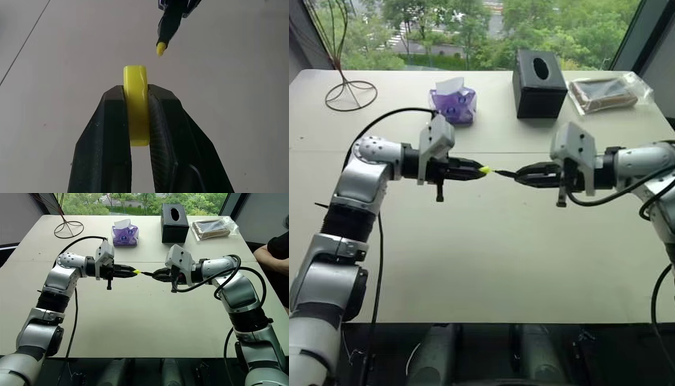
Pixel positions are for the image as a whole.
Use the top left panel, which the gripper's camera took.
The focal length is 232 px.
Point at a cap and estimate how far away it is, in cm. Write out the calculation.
Location: (136, 103)
Edge pixels: (134, 65), (138, 146)
Size in pixels = sqrt((138 - 134)**2 + (146 - 65)**2) = 81 px
Real size ~ 3.3 cm
Depth = focal length * real size / size in pixels = 232 * 3.3 / 81 = 9.5 cm
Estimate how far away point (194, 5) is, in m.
0.127
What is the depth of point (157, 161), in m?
0.073
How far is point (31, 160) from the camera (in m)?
0.213
